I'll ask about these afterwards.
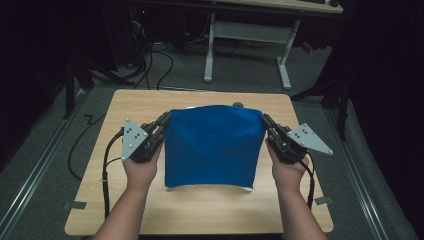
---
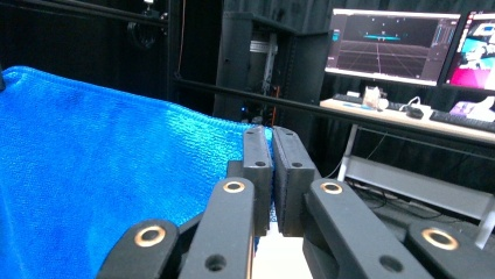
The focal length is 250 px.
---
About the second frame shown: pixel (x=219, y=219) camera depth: 5.8 centimetres
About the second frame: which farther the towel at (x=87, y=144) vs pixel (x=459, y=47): Pixel (x=459, y=47)
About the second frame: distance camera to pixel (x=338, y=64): 146.1 centimetres
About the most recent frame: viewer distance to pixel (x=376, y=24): 134.0 centimetres
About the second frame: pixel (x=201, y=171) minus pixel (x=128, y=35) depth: -117.6 centimetres
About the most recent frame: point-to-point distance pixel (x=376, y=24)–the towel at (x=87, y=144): 153.8 centimetres
